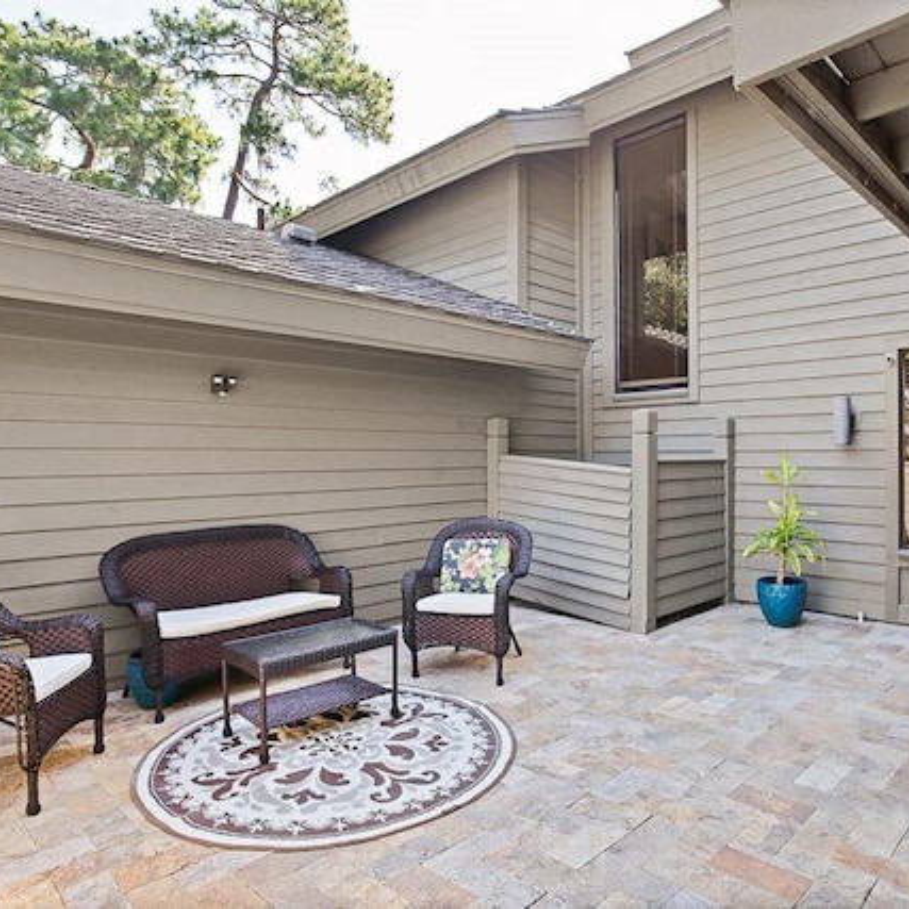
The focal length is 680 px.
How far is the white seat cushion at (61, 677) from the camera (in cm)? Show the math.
Edge pixels: (31, 679), (92, 663)
Actual size ≈ 27.9 cm
Size in pixels = √((92 − 31)² + (679 − 663)²) = 63 px
Depth = focal length × actual size / size in pixels = 680 × 27.9 / 63 = 301.1 cm
